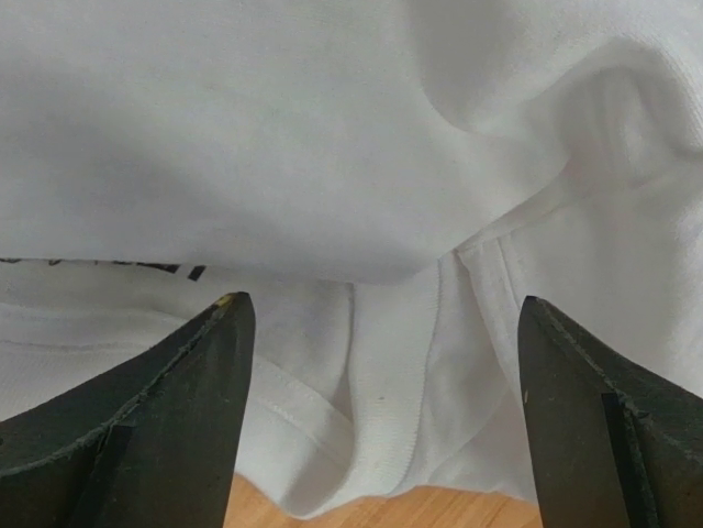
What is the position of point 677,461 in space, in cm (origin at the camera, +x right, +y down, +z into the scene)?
(3.2, 2.0, 7.0)

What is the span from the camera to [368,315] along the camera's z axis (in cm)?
18.2

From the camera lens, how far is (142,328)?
16.0cm

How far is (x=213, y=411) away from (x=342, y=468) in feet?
0.325

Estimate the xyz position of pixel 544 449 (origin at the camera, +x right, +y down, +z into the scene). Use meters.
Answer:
(0.034, 0.032, 0.124)

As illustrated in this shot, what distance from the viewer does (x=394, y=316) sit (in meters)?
0.186

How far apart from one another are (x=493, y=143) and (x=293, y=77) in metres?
0.048

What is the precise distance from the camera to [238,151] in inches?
5.76

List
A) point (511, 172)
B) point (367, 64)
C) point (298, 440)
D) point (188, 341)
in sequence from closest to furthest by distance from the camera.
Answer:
point (188, 341)
point (367, 64)
point (511, 172)
point (298, 440)

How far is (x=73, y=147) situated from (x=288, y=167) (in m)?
0.042

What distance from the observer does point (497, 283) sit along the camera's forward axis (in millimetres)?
187

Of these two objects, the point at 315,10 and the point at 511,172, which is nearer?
the point at 315,10

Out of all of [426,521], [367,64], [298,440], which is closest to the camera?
[367,64]

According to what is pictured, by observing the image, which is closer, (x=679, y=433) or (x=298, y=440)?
(x=679, y=433)

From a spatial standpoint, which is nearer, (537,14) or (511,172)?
(537,14)

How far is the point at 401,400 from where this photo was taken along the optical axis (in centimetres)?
20.3

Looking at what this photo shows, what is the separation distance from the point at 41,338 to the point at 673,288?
0.133 meters

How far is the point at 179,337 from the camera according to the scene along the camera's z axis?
0.120 m

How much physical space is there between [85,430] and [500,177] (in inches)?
4.44

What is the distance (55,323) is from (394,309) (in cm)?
8.0

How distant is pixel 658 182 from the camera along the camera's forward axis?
14.0 cm

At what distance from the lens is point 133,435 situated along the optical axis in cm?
8.2

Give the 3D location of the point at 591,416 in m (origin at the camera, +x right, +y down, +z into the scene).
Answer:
(0.032, 0.020, 0.095)
